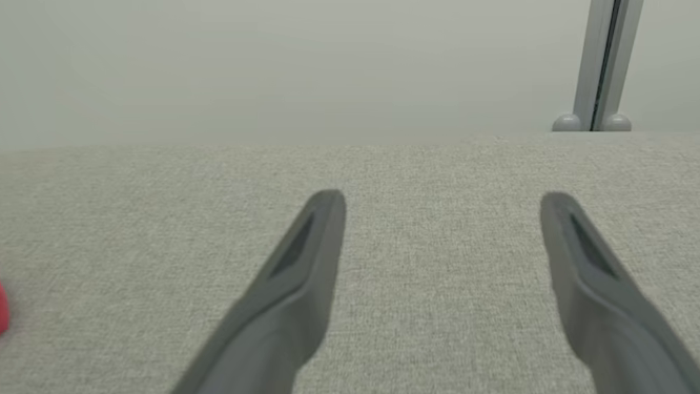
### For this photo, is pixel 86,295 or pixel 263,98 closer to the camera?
Pixel 86,295 is nearer.

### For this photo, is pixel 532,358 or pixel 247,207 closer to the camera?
Pixel 532,358 is nearer.

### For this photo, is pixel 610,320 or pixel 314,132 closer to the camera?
Pixel 610,320 is nearer.

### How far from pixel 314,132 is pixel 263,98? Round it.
That's roughly 3 in.

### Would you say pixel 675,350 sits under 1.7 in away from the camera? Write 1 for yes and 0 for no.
0

